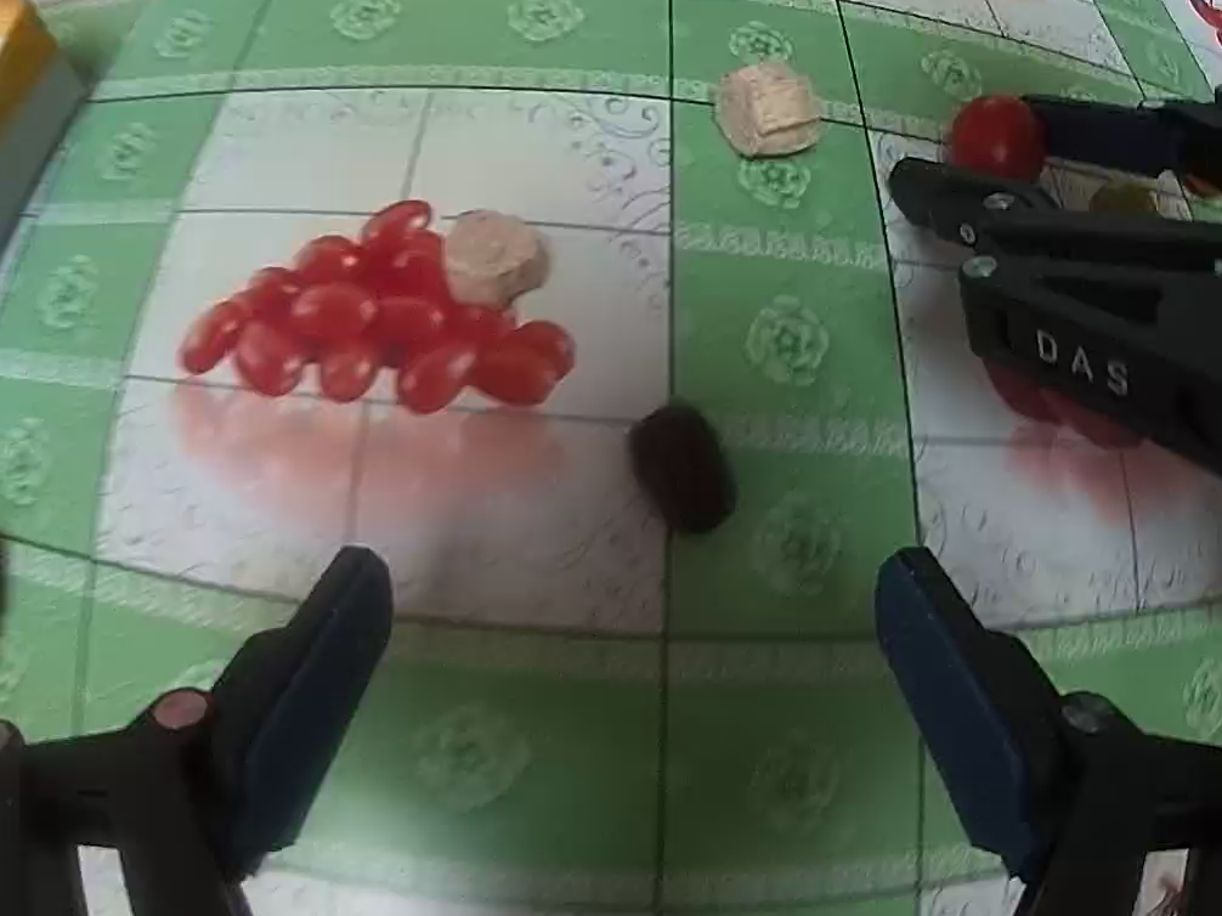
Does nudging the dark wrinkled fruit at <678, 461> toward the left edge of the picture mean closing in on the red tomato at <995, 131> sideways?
no

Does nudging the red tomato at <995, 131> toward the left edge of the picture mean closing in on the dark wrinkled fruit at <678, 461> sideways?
yes

